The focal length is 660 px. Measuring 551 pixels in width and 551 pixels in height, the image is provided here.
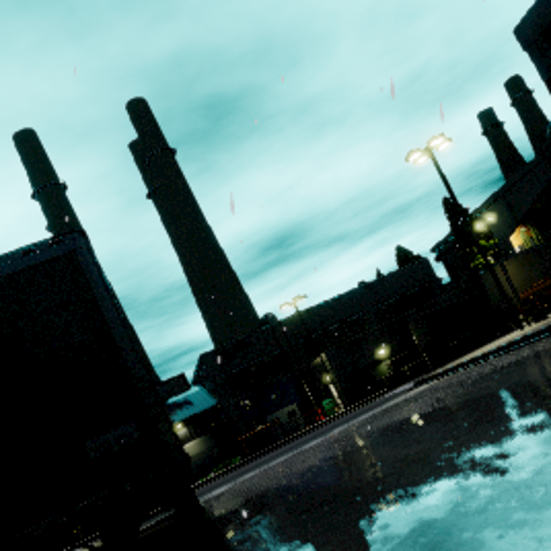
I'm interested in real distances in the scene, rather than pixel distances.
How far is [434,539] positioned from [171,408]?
61049mm

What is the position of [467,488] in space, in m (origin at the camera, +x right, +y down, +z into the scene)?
(1.58, 1.74, 5.08)

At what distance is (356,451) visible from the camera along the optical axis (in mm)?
13303

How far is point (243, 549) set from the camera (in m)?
7.71

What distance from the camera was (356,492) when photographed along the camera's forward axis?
7775 mm

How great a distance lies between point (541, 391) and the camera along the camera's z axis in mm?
8475

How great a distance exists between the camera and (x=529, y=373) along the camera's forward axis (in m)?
11.7

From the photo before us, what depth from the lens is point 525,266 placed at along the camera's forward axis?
119ft

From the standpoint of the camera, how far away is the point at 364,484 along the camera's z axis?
811 centimetres

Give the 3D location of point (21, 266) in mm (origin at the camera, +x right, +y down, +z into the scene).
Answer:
(-2650, -50, 7352)

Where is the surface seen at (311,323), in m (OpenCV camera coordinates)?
(3.75, 4.88, 62.25)

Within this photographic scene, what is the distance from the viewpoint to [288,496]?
36.5 ft

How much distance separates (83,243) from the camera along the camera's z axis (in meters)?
7.53
